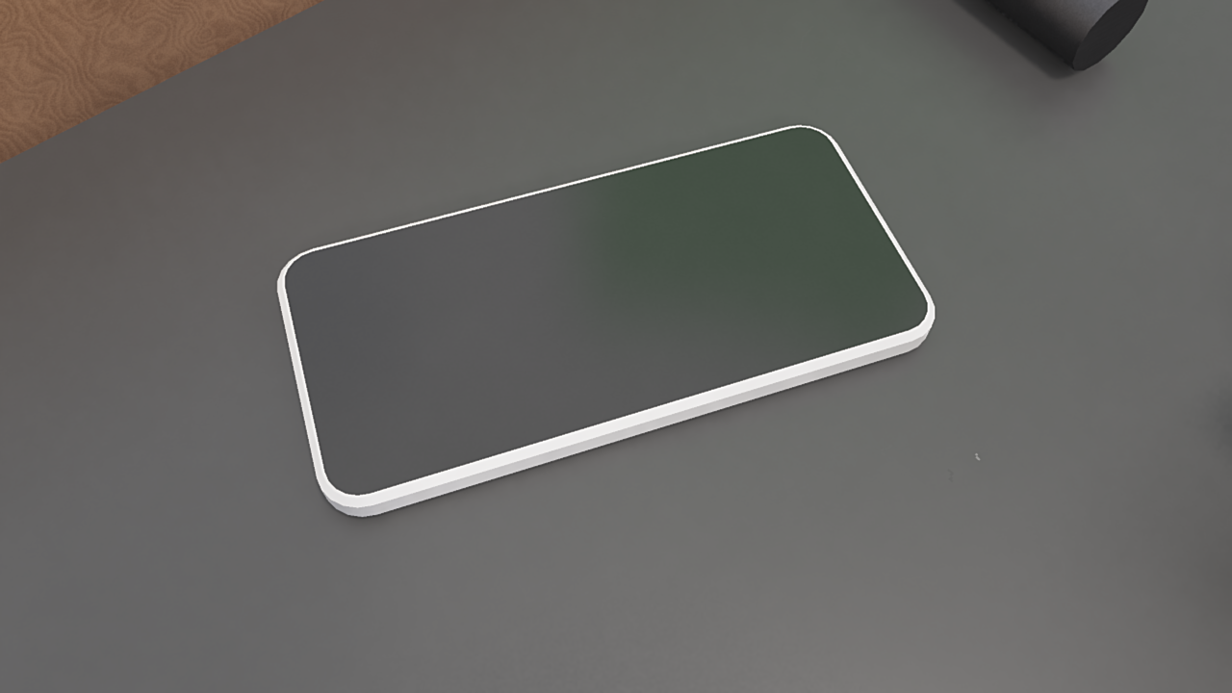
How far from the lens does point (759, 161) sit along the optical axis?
0.266m

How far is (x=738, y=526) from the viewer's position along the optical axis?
22.2cm

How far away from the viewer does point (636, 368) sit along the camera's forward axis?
0.233 m

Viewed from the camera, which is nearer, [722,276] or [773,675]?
[773,675]

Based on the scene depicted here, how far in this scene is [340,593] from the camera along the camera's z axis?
21.3 centimetres

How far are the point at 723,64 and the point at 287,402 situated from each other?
0.154 metres

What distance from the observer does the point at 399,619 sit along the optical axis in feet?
0.690

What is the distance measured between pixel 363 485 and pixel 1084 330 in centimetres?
17.3

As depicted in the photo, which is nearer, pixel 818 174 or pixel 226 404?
pixel 226 404

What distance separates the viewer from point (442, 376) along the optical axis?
9.10 inches

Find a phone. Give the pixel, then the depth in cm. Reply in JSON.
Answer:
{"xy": [589, 315], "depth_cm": 24.0}

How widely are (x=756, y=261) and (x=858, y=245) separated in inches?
1.01

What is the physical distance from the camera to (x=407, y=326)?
238 mm

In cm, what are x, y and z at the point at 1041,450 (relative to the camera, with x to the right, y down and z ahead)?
(9.6, 2.4, 23.2)

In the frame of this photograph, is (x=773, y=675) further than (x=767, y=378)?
No

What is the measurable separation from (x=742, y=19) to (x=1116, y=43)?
10.7 cm

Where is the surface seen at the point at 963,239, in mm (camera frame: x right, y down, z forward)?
(89, -27, 263)

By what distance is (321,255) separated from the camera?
24.9 cm
